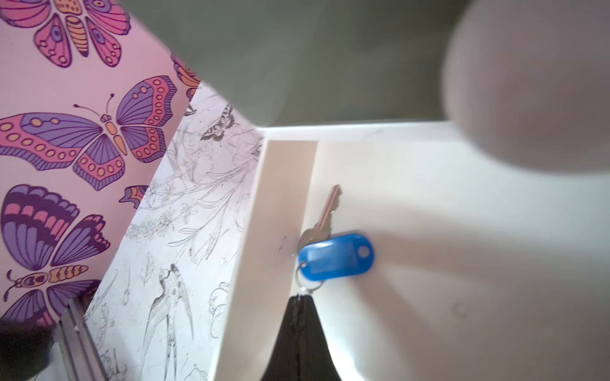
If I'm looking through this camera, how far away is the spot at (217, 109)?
Approx. 15.7 in.
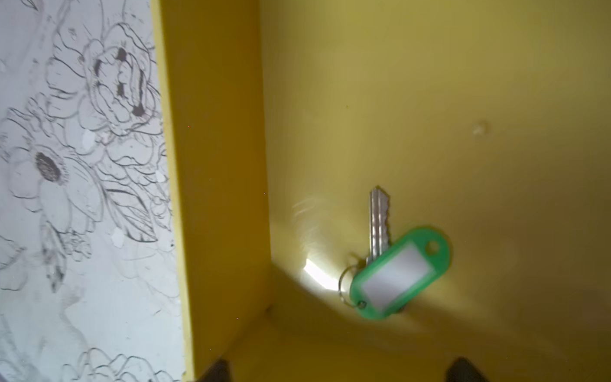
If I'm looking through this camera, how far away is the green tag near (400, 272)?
Approx. 4.8 in.
